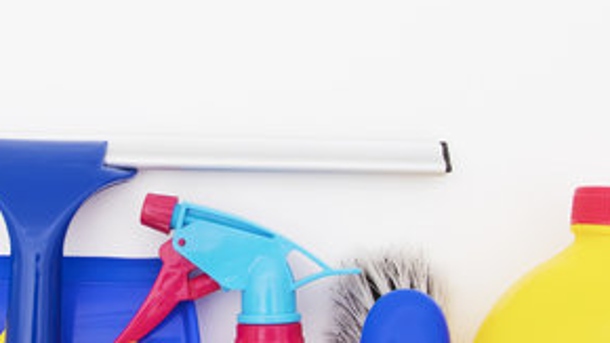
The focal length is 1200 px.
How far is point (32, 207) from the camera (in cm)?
55.9
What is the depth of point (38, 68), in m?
0.597
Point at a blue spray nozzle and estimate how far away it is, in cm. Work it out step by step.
Location: (221, 264)
Endpoints: (160, 255), (356, 272)
Apparent size = √((356 − 160)² + (272 − 255)²) = 197 px
Real size ≈ 9.0 cm
Depth = focal length × real size / apparent size = 1200 × 9.0 / 197 = 54.8 cm
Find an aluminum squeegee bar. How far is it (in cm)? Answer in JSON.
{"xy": [118, 150], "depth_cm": 57.7}
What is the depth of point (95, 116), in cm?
59.4
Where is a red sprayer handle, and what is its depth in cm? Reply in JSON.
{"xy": [165, 295], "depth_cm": 56.0}
